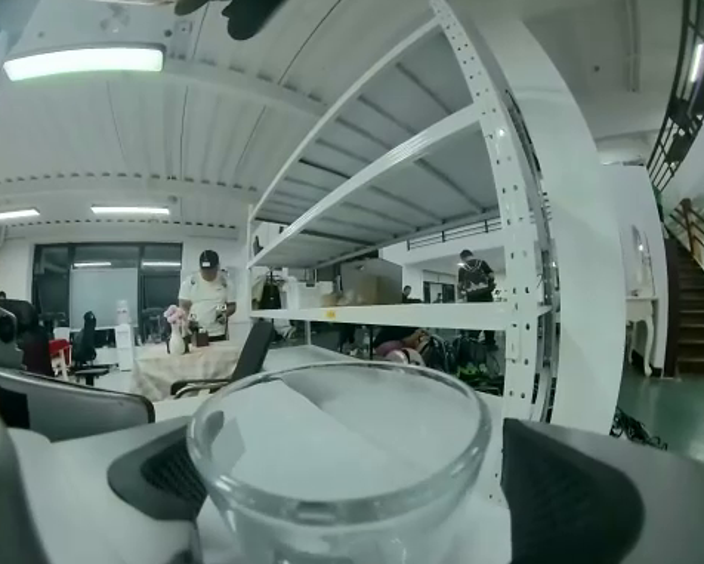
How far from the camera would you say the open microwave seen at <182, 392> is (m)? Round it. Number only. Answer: not in this picture
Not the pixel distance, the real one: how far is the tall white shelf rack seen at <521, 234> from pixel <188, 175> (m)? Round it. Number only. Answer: 3.6
